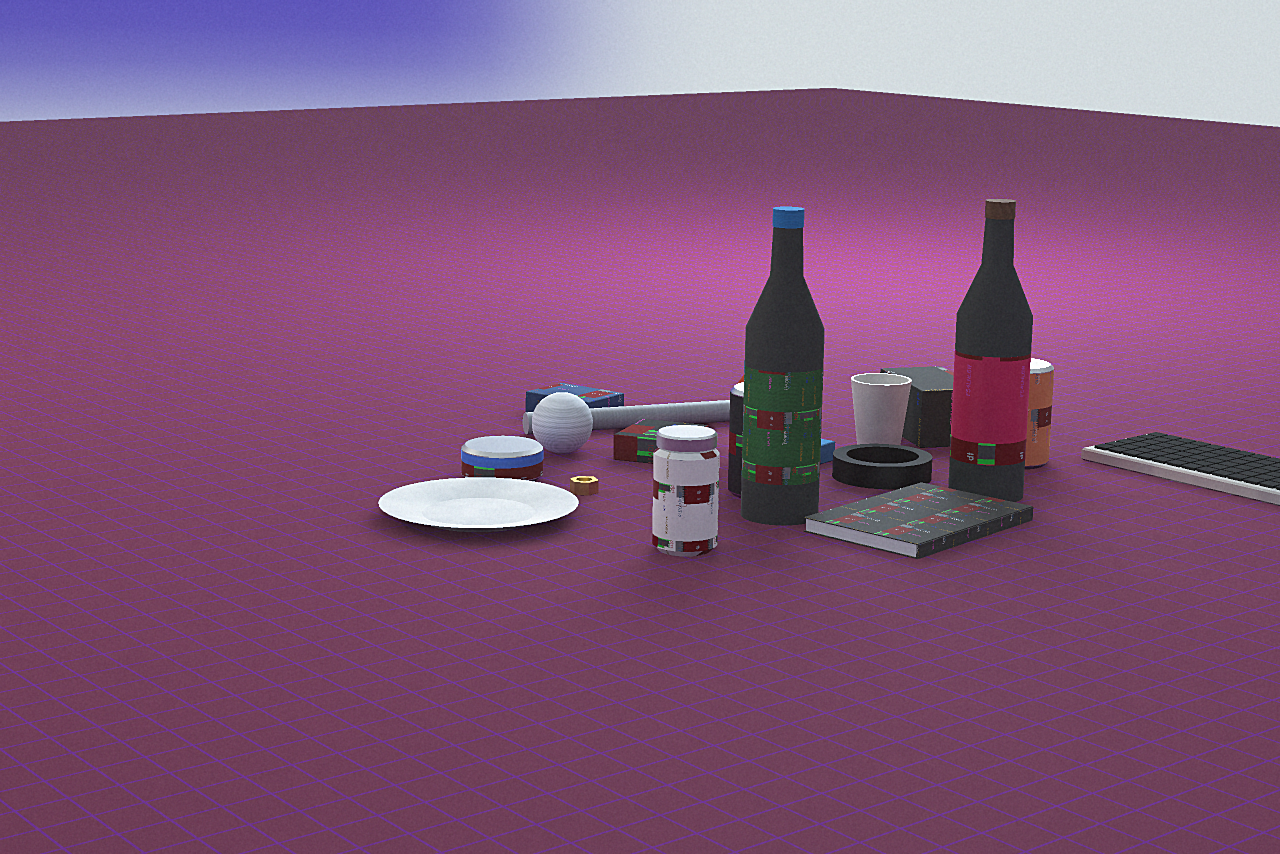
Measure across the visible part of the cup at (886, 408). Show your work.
True size ~ 5.7 cm
Opposite edges: (854, 408), (906, 409)
Size in pixels = sqrt((906 - 854)**2 + (409 - 408)**2) = 52 px
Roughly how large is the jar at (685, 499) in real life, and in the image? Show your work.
True size ~ 11.8 cm
Opposite edges: (684, 555), (687, 425)
Size in pixels = sqrt((687 - 684)**2 + (555 - 425)**2) = 130 px
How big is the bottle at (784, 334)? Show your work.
True size ~ 30.3 cm
Opposite edges: (779, 524), (788, 207)
Size in pixels = sqrt((788 - 779)**2 + (524 - 207)**2) = 317 px
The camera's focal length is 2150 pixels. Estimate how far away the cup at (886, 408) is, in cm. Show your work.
Distance from the camera = focal length * true size / size in pixels = 2150 * 5.7 / 52 = 235.7 cm
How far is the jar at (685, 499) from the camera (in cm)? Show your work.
Distance from the camera = focal length * true size / size in pixels = 2150 * 11.8 / 130 = 195.2 cm
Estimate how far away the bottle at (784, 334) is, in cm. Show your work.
Distance from the camera = focal length * true size / size in pixels = 2150 * 30.3 / 317 = 205.5 cm
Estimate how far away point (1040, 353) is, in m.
2.97
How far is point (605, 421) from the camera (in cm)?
244.8
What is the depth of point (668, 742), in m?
1.50
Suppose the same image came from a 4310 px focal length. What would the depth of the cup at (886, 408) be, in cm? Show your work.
Distance from the camera = focal length * true size / size in pixels = 4310 * 5.7 / 52 = 472.4 cm
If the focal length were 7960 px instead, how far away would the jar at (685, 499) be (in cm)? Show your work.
Distance from the camera = focal length * true size / size in pixels = 7960 * 11.8 / 130 = 722.5 cm
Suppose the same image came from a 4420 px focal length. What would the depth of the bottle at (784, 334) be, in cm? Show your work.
Distance from the camera = focal length * true size / size in pixels = 4420 * 30.3 / 317 = 422.5 cm
